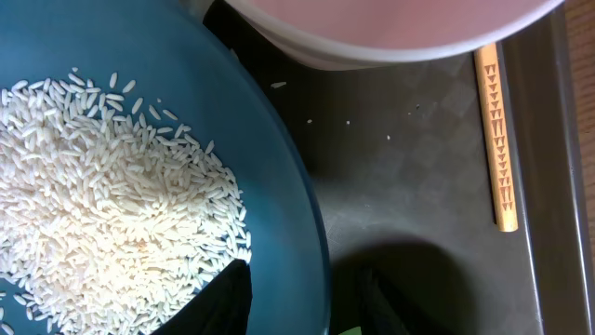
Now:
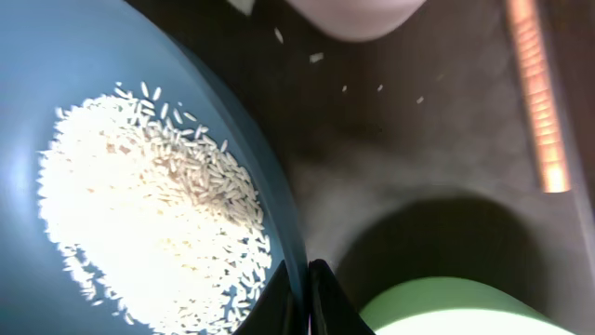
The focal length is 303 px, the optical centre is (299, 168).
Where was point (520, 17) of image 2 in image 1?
[487, 61]
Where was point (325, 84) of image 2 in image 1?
[287, 114]
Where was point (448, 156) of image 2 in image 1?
[412, 196]
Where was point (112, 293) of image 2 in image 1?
out of view
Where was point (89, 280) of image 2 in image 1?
out of view
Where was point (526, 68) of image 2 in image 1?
[493, 111]
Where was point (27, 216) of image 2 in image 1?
out of view
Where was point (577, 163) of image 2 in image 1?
[526, 204]
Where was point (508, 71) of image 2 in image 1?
[472, 113]
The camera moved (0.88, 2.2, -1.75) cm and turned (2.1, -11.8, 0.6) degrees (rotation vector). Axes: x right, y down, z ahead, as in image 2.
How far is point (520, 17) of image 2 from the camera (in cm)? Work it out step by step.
Same point in image 1: (487, 61)
Lens distortion: small
Corrected for the turn = (487, 61) rotated by (-2.1, 11.8, -0.6) degrees = (583, 54)
Disparity in x = 583 - 520 = 63 px
Pixels from centre = 583 - 299 = 284 px
Depth = (focal length * move right - pixels from centre * move ahead) / disparity = (303 * 0.88 - 284 * (-1.75)) / 63 = (266.64 - (-497)) / 63 = 763.64 / 63 = 12.1 cm
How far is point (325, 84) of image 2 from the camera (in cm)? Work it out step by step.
Same point in image 1: (287, 114)
Lens distortion: small
Corrected for the turn = (287, 114) rotated by (-2.1, 11.8, -0.6) degrees = (349, 125)
Disparity in y = 125 - 84 = 41 px
Pixels from centre = 125 - 168 = -43 px
Depth = (focal length * move down - pixels from centre * move ahead) / disparity = (303 * 2.2 - (-43) * (-1.75)) / 41 = (666.6 - 75.25) / 41 = 591.35 / 41 = 14.4 cm
